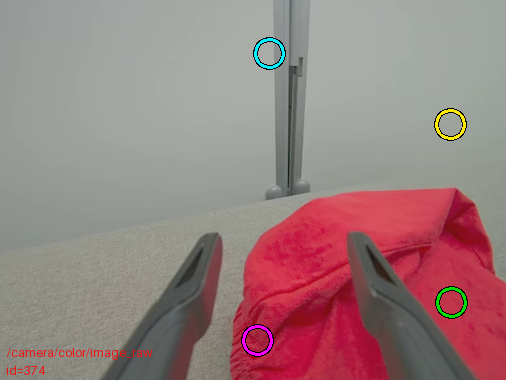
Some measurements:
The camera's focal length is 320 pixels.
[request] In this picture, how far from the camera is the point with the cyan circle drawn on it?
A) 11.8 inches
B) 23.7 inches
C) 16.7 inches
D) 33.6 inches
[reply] B
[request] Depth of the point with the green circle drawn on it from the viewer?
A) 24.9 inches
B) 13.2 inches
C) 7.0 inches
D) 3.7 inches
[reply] C
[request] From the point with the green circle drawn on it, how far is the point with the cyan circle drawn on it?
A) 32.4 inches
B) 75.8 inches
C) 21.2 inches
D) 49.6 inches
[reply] C
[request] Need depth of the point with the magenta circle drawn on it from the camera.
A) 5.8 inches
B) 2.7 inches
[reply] A
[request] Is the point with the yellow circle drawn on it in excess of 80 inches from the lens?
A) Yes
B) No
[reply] B
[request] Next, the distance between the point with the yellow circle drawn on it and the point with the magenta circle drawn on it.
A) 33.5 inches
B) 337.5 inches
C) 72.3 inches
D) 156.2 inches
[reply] A
